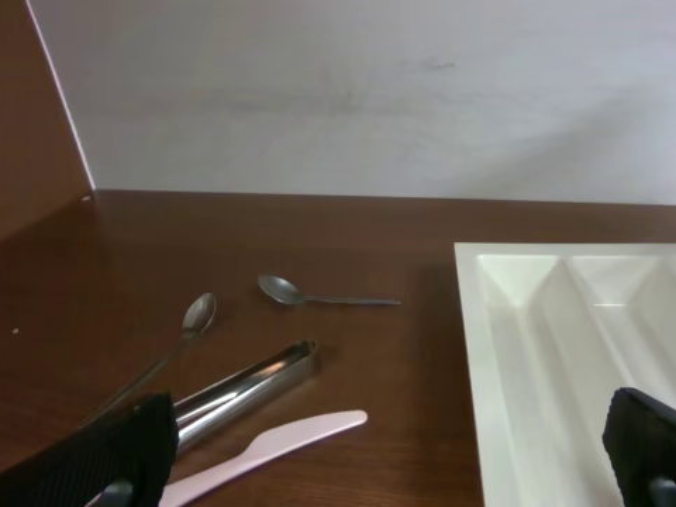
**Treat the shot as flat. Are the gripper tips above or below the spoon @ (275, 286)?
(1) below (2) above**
1

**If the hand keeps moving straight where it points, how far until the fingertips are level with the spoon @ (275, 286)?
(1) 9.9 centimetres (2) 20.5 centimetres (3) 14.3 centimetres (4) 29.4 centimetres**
4

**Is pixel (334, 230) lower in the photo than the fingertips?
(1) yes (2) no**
2

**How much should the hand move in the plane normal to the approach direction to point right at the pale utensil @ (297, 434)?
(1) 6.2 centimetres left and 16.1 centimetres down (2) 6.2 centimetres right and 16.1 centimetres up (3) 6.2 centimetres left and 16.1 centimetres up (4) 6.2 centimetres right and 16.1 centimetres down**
1

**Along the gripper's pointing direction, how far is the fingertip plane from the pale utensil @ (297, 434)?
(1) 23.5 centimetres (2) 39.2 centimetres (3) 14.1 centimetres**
3

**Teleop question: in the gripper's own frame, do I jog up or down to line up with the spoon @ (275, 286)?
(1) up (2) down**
2

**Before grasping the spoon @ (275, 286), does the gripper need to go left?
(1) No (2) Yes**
2

